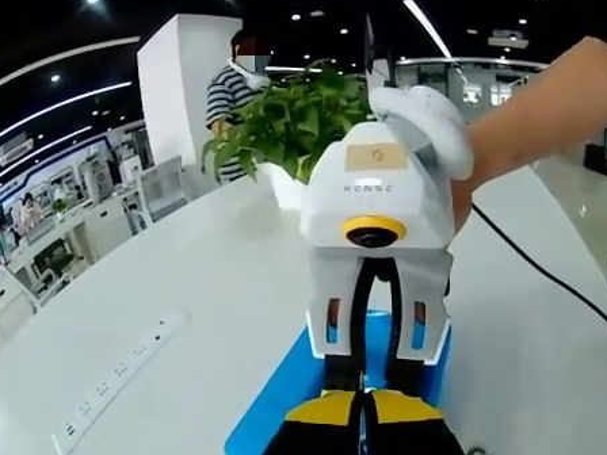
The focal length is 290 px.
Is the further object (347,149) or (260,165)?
(260,165)

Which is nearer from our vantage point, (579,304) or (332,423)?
(332,423)

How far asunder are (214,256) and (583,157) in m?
5.544

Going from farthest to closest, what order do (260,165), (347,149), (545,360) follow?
(260,165), (545,360), (347,149)

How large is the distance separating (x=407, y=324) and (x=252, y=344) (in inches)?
8.42

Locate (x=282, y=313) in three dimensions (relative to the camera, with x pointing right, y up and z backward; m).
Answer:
(-0.028, -0.106, -0.346)

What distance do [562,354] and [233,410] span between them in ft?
1.081

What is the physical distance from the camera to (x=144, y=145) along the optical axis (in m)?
5.113

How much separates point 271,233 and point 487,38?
19.360 ft

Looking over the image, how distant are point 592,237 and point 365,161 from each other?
2773 mm

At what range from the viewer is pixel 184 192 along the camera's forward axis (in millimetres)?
2419

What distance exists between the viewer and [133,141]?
5.004 meters

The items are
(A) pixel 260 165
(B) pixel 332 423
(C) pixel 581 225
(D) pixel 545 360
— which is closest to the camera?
(B) pixel 332 423

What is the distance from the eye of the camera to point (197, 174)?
2.944m

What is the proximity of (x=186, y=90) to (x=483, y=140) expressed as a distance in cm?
322.9

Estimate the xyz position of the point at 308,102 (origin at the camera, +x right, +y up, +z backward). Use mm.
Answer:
(0, 246, -526)

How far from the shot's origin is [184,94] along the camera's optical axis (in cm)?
268.1

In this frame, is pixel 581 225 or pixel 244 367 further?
pixel 581 225

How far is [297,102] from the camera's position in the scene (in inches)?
21.71

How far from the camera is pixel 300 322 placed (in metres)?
0.322

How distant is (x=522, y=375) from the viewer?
6.81 inches

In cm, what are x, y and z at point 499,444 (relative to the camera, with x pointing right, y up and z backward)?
(13.8, -16.0, -12.7)

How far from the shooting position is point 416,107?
11.2 cm
